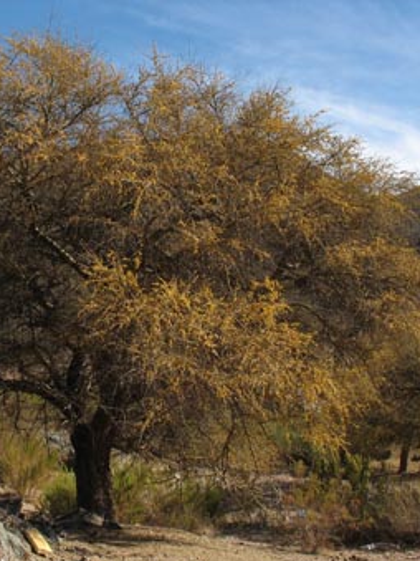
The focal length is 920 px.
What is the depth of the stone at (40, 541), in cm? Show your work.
Opposite edges: (28, 527), (46, 556)
Real size ≈ 34.4 cm
Apparent size = √((46 − 28)² + (556 − 527)²) = 34 px
Distance = focal length × real size / apparent size = 920 × 34.4 / 34 = 930.8 cm
